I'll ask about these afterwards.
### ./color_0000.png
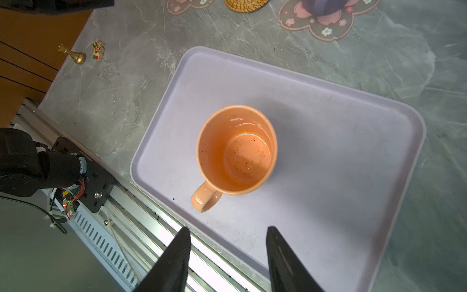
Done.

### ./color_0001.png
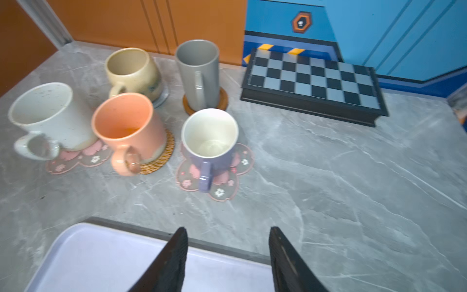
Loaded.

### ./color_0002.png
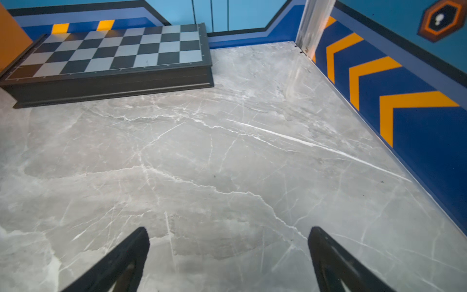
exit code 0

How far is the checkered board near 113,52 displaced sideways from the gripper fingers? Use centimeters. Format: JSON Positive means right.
{"right_cm": -19.7}
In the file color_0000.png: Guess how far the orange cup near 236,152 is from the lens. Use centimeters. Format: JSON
{"answer_cm": 25.6}
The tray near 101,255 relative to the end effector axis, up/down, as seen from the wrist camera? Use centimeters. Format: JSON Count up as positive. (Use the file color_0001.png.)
{"up_cm": -16.3}
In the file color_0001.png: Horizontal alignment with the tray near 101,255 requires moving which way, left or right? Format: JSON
{"answer": "left"}
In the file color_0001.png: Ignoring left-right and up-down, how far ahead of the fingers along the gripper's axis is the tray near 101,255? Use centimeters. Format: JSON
{"answer_cm": 8.5}
